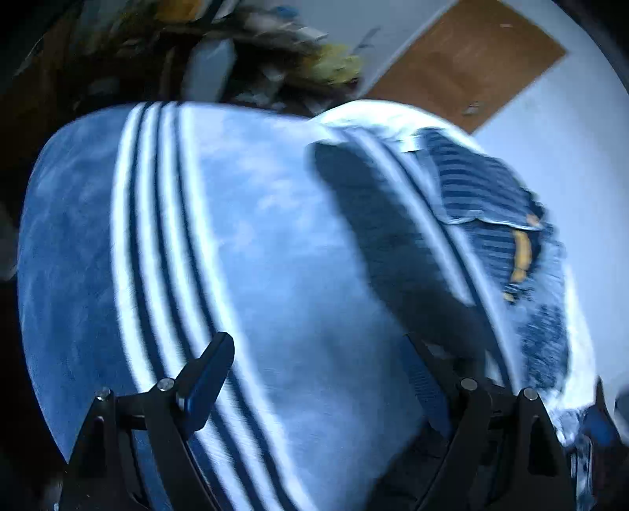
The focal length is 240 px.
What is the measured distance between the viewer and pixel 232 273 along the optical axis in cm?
18.9

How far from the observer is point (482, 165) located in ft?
1.661

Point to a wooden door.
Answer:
(471, 59)

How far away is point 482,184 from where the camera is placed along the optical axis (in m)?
0.497

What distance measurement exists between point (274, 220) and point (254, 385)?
154 mm

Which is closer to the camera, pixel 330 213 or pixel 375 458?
pixel 375 458

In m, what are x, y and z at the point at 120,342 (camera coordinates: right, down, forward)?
(-0.133, 0.049, 0.120)

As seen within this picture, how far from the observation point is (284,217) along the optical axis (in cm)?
24.4

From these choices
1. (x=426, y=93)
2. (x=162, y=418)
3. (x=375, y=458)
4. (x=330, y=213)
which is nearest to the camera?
(x=162, y=418)

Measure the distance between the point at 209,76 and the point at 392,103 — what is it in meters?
0.685

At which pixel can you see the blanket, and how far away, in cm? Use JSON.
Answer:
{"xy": [274, 255], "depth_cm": 21.8}

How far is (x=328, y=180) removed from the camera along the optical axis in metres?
0.314

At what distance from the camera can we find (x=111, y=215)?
0.146 metres

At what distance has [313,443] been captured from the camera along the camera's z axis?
0.159 m

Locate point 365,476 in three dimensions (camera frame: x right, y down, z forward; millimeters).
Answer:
(47, 192, 161)

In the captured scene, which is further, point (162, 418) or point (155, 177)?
point (155, 177)

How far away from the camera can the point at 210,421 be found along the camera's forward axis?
0.131 metres

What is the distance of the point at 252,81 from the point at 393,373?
1348 mm

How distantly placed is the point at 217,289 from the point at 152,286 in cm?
5.3
